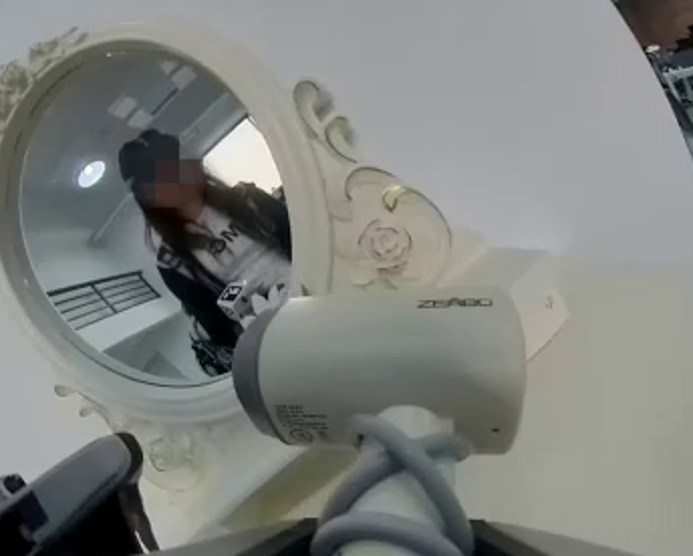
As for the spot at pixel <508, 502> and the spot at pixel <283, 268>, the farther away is the spot at pixel <283, 268>.
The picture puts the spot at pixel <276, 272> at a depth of 44 cm.
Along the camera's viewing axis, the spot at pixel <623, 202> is 41 cm out.
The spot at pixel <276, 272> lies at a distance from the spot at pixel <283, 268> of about 1 cm.
